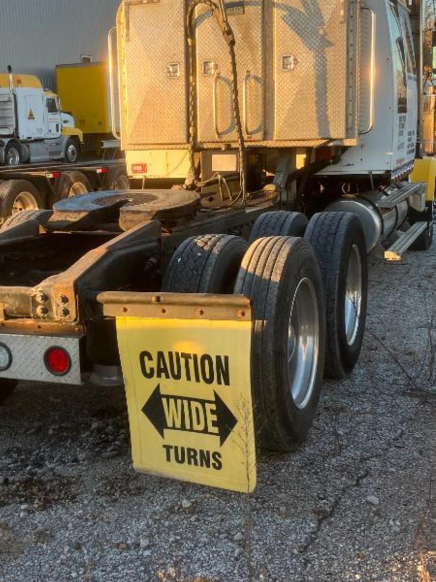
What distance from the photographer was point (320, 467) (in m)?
3.98

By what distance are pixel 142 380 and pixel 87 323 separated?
16.0 inches

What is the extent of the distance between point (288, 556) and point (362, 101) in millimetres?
4666

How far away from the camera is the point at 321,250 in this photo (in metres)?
5.33

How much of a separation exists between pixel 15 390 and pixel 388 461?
8.36 feet

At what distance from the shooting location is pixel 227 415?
3374 millimetres

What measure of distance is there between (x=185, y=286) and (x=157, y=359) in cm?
73

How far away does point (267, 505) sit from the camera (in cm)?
360

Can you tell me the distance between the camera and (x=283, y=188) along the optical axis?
6949mm

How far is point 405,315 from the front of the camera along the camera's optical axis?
7.16 metres

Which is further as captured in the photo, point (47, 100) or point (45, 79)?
point (45, 79)

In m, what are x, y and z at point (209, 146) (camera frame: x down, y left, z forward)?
(-1.26, 0.07, 6.71)

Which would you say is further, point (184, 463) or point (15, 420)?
point (15, 420)

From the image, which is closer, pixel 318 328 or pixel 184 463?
pixel 184 463

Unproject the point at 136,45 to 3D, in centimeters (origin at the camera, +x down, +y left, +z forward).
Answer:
(-213, 71, 663)

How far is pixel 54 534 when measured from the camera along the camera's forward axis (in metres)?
3.34

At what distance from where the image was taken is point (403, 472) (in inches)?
154

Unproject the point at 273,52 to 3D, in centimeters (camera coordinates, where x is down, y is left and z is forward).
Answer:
(-195, -45, 631)

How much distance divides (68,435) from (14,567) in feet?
4.55

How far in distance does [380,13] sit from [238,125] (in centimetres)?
199

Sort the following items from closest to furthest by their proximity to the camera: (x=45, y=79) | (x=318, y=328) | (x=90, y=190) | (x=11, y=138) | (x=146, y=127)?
(x=318, y=328), (x=146, y=127), (x=90, y=190), (x=11, y=138), (x=45, y=79)

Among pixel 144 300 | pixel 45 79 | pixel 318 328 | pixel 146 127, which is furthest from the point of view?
pixel 45 79

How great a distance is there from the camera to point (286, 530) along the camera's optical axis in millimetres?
3377
